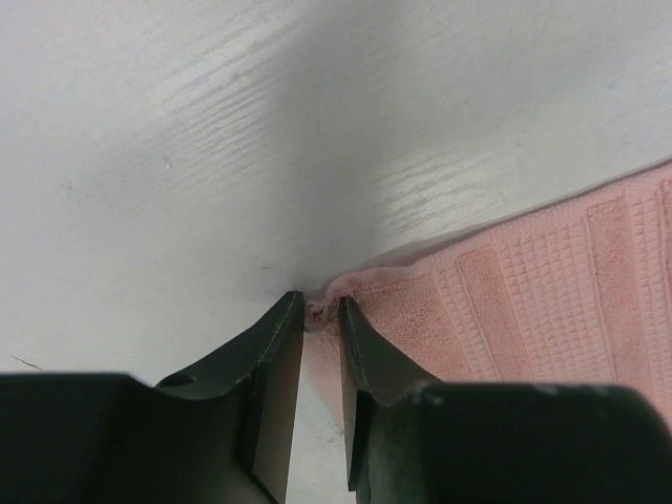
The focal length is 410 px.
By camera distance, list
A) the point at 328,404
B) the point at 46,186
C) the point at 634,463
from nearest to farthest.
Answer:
the point at 634,463
the point at 46,186
the point at 328,404

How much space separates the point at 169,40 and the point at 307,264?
7.9 centimetres

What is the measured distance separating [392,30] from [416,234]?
0.062 metres

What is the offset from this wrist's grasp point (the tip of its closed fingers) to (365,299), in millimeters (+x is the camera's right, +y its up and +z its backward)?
(17, 1, -3)

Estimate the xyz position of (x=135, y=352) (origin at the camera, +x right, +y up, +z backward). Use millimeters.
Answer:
(-81, -39, -168)

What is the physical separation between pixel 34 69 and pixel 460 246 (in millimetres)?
140

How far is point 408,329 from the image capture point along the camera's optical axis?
15.9cm

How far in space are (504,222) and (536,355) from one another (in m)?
0.062

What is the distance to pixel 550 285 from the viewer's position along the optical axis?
147 millimetres

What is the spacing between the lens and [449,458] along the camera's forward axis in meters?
0.030

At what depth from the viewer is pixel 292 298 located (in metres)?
0.135

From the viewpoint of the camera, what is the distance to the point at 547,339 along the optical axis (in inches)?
6.30

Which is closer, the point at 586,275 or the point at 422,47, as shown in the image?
the point at 422,47

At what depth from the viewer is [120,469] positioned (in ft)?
0.105

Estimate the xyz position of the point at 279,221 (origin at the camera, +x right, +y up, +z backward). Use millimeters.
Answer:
(-18, 12, -138)

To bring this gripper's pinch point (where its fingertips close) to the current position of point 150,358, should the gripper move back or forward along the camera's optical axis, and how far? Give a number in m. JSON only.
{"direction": "forward", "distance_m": 0.020}

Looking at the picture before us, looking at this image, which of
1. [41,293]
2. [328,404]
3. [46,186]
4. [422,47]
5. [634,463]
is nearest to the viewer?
[634,463]

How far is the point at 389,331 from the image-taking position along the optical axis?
15.9 cm

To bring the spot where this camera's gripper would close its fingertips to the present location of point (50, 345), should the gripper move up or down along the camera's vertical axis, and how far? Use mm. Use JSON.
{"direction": "down", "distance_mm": 19}

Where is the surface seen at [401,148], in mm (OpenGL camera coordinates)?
(21, 33, -125)

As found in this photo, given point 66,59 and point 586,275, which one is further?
point 586,275

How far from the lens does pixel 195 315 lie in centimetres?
15.8

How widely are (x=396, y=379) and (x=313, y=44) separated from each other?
8.9cm

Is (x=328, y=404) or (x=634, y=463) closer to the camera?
(x=634, y=463)

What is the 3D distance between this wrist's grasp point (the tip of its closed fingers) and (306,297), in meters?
0.007

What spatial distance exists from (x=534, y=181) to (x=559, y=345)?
0.235ft

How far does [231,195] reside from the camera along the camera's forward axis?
0.439 ft
